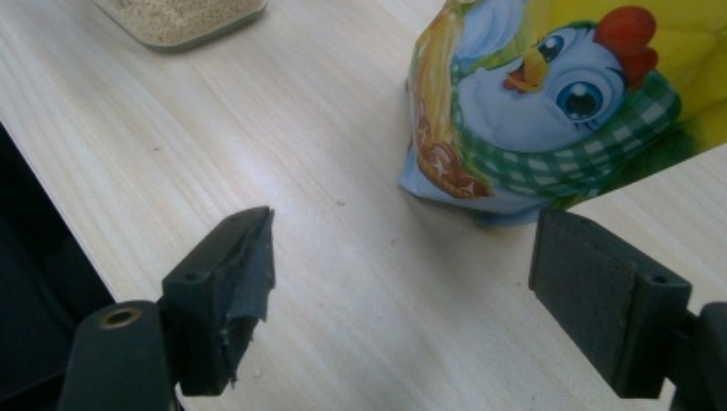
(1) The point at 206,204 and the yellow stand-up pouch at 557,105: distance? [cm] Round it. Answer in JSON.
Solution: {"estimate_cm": 12}
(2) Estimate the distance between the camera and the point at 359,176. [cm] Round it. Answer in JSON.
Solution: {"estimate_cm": 17}
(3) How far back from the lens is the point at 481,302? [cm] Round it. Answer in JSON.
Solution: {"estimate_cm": 15}
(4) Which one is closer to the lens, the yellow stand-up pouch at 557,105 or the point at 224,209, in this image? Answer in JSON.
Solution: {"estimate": "yellow stand-up pouch at 557,105"}
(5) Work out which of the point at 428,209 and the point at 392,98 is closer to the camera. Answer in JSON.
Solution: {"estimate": "point at 428,209"}
